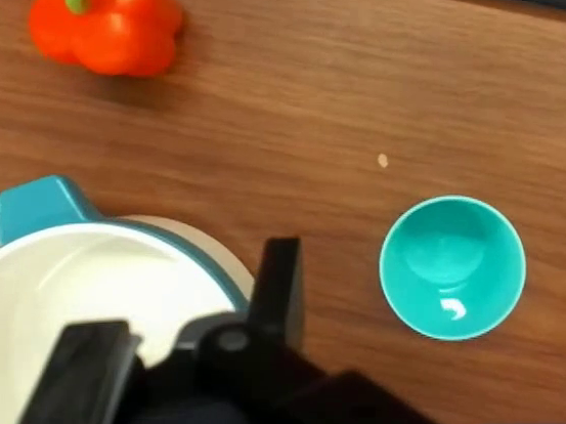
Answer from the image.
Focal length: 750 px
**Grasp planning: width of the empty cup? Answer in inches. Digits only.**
2.3

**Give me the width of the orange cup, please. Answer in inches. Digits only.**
no orange cup in this image

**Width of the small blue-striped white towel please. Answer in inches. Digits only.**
no small blue-striped white towel in view

